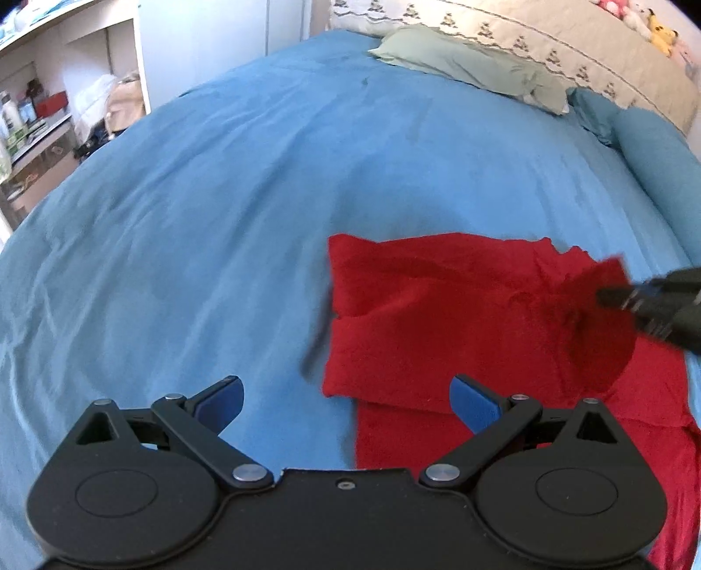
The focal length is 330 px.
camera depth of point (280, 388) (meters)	0.21
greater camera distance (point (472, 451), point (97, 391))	point (97, 391)
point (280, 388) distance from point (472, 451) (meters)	0.16
